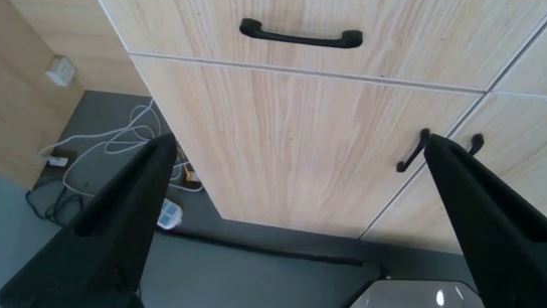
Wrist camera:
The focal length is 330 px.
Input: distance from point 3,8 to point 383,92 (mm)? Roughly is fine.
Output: 1112
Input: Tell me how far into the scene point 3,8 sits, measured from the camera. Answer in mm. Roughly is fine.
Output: 957
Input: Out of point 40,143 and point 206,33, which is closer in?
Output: point 206,33
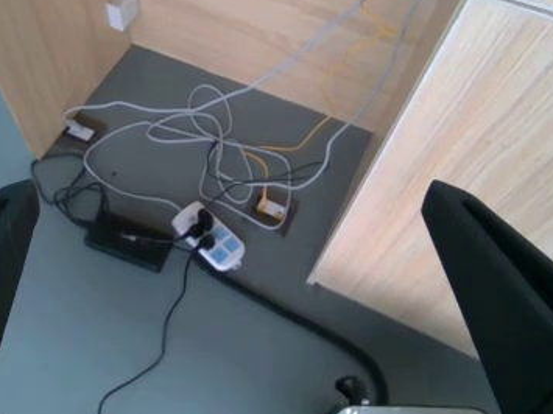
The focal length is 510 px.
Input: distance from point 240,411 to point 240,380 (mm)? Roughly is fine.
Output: 56
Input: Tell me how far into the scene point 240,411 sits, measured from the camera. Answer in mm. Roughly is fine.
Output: 947
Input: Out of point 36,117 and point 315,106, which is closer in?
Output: point 36,117
